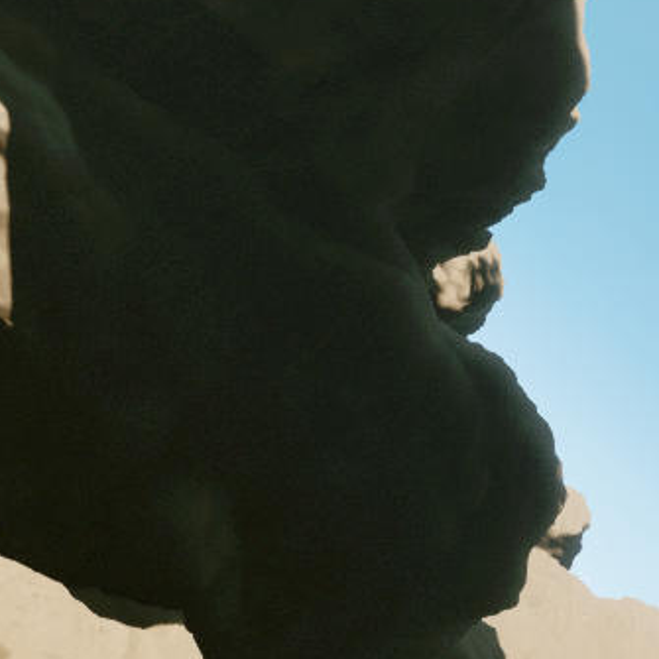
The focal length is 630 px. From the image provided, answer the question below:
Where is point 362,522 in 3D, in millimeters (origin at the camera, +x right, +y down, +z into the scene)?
(1483, 8065, 25647)

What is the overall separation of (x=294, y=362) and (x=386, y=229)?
32.8 ft

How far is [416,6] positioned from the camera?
92.4ft

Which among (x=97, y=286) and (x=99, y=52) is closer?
(x=97, y=286)

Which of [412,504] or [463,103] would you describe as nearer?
[412,504]

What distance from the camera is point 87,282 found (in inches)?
817

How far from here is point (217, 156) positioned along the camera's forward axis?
88.9 feet

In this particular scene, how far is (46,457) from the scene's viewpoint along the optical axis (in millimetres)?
20455

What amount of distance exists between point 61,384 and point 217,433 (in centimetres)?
712

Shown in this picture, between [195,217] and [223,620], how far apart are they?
14997 millimetres

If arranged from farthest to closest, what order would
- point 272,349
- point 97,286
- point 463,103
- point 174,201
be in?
1. point 463,103
2. point 272,349
3. point 174,201
4. point 97,286

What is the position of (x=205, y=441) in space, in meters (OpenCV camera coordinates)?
(-4.60, 4.43, 25.04)

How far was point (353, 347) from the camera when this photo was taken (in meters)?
29.1

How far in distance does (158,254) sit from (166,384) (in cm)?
461

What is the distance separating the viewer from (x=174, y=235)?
24.7 meters

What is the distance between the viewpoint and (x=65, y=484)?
2062 cm

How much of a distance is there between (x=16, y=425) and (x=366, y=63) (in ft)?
65.5

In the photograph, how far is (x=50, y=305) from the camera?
19.7m

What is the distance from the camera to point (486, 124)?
3690 centimetres

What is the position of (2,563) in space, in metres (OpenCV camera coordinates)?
(-6.83, 5.07, 14.30)

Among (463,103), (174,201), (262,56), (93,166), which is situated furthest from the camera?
(463,103)

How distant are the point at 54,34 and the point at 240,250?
9367mm

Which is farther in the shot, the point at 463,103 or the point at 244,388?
the point at 463,103
